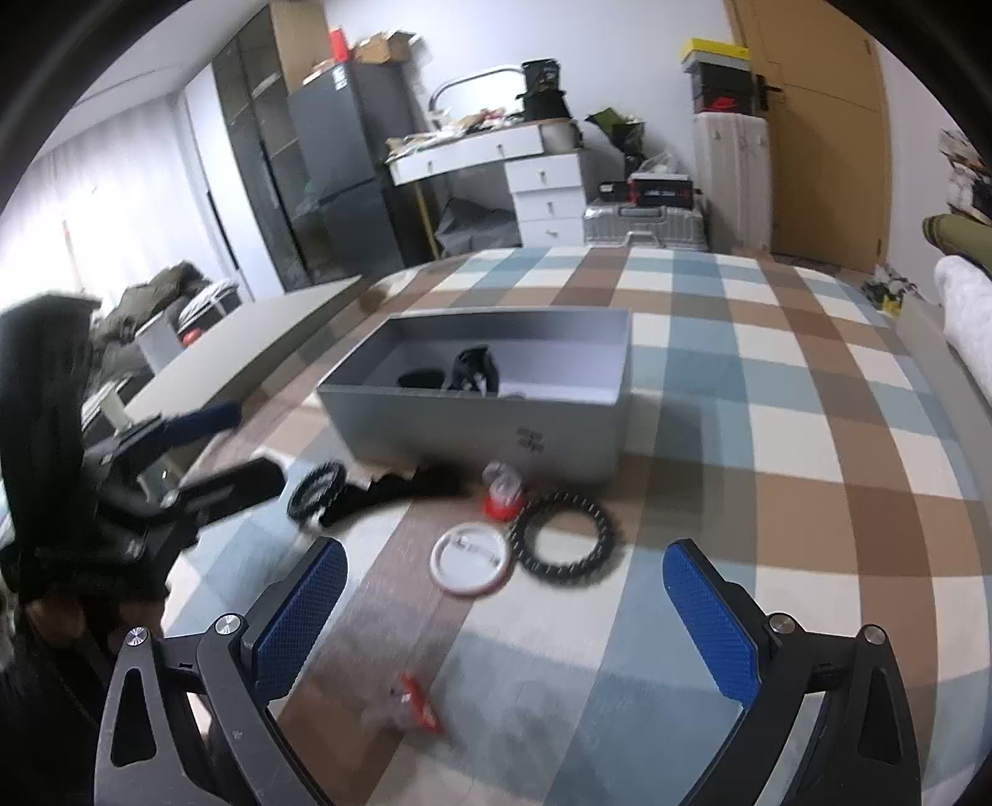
(1) Determine the physical width of the white round badge at pixel column 471, row 558. Give it in millimetres. Roughly is fine. Leave out the unit.
Solution: 43
(2) From where this photo was taken, how far away is the white round badge at pixel column 471, row 558 in millimetres? Roughly is fine. Leave out the unit.
Solution: 183
